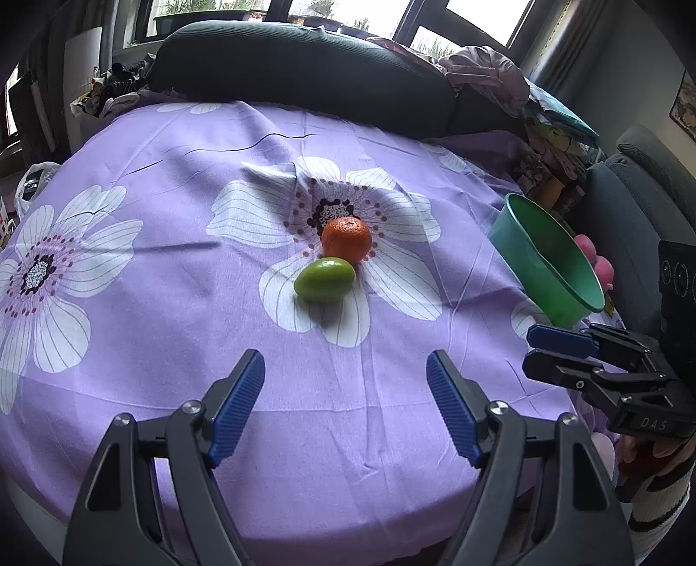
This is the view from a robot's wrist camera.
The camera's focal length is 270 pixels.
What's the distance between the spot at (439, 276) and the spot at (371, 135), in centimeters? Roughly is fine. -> 36 centimetres or so.
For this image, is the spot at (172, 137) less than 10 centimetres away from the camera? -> nope
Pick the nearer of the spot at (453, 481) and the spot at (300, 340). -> The spot at (453, 481) is closest.
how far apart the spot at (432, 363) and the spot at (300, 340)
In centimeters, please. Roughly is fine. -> About 9 centimetres.
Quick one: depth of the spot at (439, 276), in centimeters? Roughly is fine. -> 25 centimetres, roughly.
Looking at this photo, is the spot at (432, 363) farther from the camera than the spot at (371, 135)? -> nope
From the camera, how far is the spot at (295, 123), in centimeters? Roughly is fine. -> Approximately 40 centimetres.
